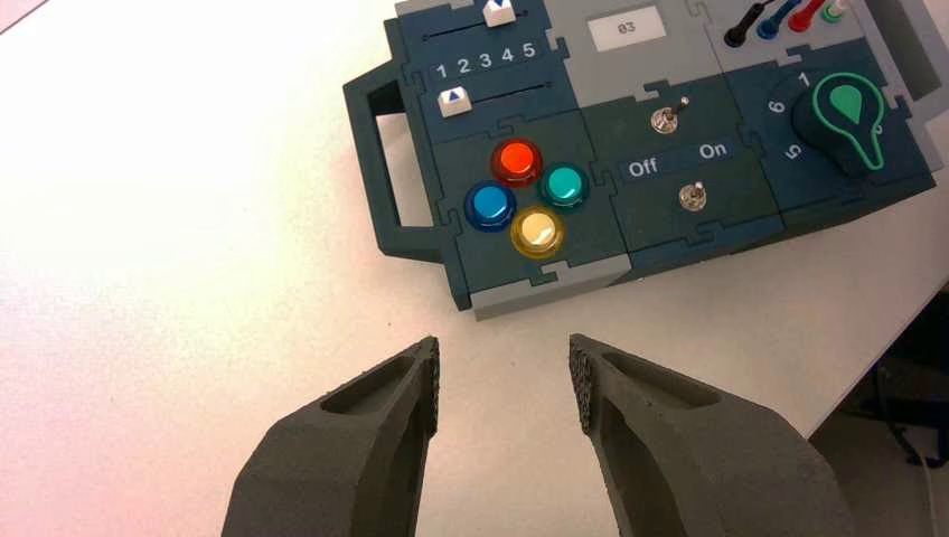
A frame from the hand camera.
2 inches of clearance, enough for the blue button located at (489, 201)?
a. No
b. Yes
b.

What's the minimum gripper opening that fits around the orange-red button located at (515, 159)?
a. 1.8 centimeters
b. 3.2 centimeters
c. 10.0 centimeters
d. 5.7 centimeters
b.

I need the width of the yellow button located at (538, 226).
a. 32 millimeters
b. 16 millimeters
a.

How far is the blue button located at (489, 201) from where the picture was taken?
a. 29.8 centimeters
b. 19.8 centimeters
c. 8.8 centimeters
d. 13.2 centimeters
a.

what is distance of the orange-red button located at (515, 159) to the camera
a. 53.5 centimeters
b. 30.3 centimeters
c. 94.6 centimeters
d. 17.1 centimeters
b.

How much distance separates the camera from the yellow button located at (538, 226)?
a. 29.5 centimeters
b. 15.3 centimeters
a.

